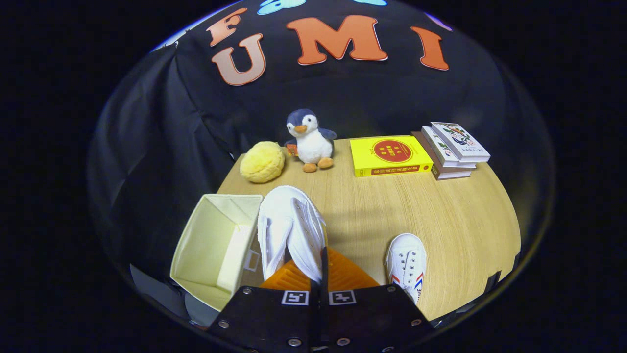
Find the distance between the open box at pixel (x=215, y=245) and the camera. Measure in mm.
329 mm.

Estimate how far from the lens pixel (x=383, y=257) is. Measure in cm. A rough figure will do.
30 cm.

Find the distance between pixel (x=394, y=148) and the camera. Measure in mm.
499 mm.

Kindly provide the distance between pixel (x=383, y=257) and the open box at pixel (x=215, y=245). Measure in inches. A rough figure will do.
16 in.

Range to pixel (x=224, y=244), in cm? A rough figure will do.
36 cm.

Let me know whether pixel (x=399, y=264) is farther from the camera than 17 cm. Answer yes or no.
Yes.

